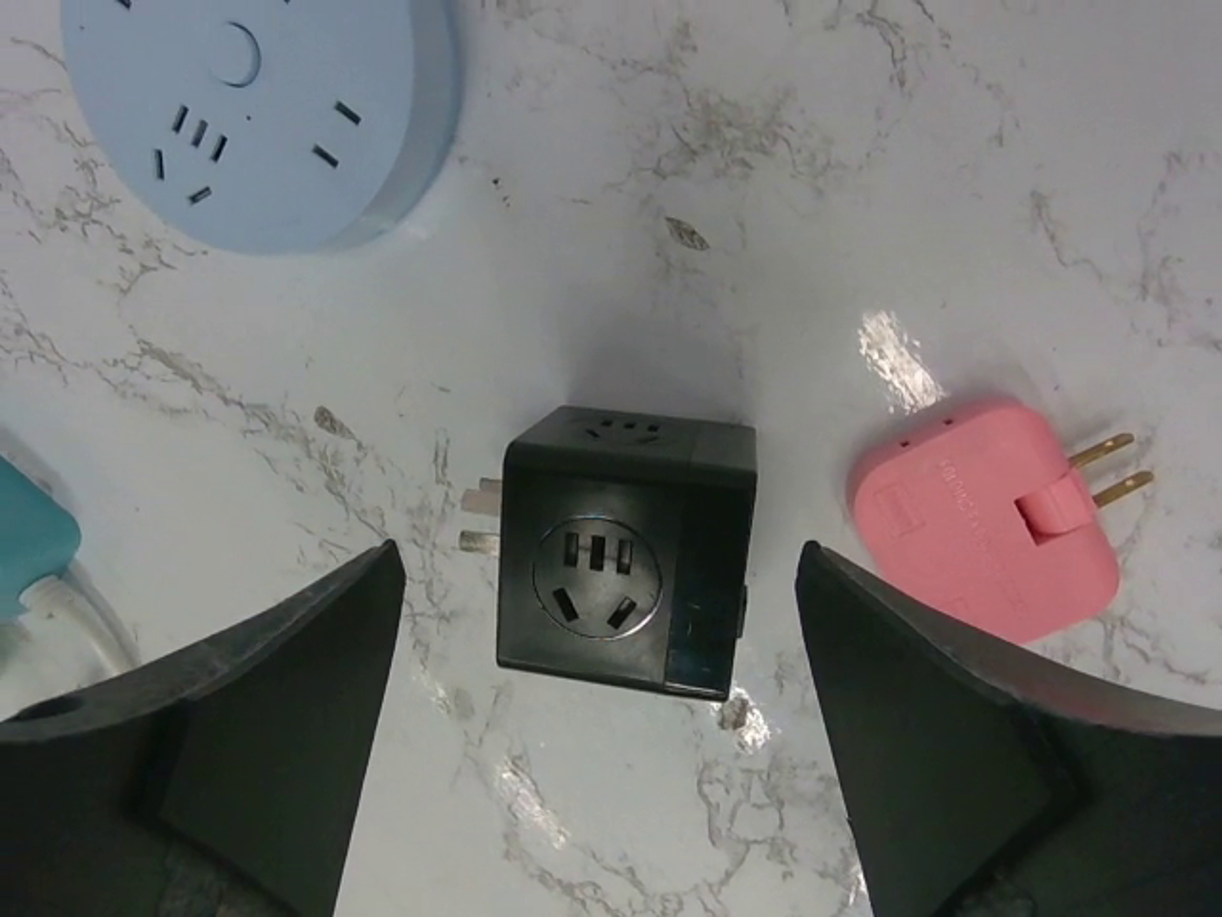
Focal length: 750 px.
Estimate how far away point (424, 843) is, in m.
0.281
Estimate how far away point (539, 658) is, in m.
0.184
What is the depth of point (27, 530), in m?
0.260
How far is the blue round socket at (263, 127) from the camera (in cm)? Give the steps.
Physical size ≈ 10.0 cm
Endpoints: (90, 127), (455, 127)
Apparent size = 455 - 90 = 365 px
Distance = focal length × physical size / apparent size = 750 × 10.0 / 365 = 20.5 cm
